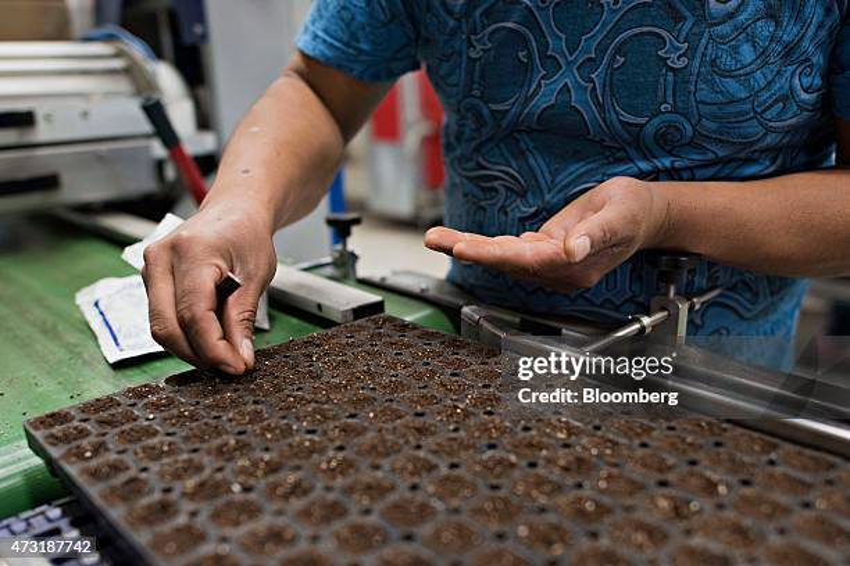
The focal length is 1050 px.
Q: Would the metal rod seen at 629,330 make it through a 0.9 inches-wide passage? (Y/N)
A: Y
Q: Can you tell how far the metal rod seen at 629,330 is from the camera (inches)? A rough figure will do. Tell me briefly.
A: The range from the camera to the metal rod seen at 629,330 is 33 inches.
